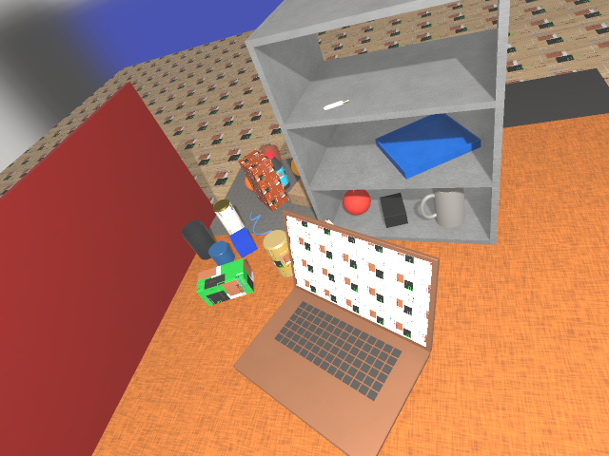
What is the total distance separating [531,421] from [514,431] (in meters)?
0.03

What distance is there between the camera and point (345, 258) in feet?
2.47

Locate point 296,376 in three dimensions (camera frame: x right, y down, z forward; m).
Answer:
(-0.017, 0.308, 0.765)

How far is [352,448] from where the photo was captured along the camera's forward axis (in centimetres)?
64.1

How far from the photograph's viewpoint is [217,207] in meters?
1.06

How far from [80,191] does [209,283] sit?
1.669ft

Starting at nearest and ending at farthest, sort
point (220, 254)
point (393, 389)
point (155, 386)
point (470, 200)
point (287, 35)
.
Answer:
point (287, 35) < point (393, 389) < point (155, 386) < point (470, 200) < point (220, 254)

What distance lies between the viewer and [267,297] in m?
0.95

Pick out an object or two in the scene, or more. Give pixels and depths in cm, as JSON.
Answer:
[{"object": "box", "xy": [393, 210], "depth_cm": 94.8}, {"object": "laptop", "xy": [346, 333], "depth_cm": 79.4}, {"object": "block", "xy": [243, 242], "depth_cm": 105.2}]

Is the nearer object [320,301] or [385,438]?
[385,438]

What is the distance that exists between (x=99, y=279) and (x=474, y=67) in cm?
114.4

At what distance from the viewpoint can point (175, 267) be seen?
144.7cm

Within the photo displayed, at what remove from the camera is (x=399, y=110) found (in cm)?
67.9

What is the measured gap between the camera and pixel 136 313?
4.127 ft

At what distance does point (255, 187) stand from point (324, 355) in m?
0.60

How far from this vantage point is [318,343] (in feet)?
2.62

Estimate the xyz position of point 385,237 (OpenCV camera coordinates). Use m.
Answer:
(0.210, 0.026, 0.952)

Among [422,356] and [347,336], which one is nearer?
[422,356]
